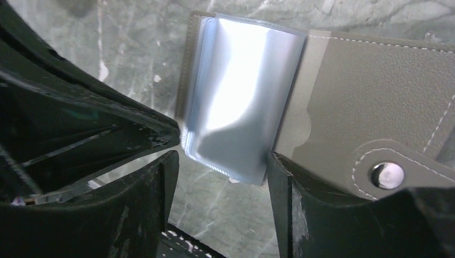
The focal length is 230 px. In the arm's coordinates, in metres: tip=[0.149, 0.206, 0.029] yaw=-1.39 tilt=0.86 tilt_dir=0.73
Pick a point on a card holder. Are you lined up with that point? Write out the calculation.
Card holder: pixel (247, 48)
Going straight down, the gripper lands at: (226, 155)
Error right in the image ≈ 0.016 m
Error up in the image ≈ 0.065 m
Image right, in the arm's axes = (cos(yaw), sin(yaw)) = (cos(-1.39), sin(-1.39)) = (0.180, -0.984)
Image up, in the arm's axes = (-sin(yaw), cos(yaw)) = (0.984, 0.180)
Move = error right × image right + error up × image up = 0.016 × (0.180, -0.984) + 0.065 × (0.984, 0.180) = (0.067, -0.004) m
Target = tip + move = (0.149, 0.206) + (0.067, -0.004) = (0.216, 0.202) m
Distance to move = √(0.067² + (-0.004)²) = 0.067 m
Lined up (within 0.02 m)? 0.067 ≥ 0.02, so no
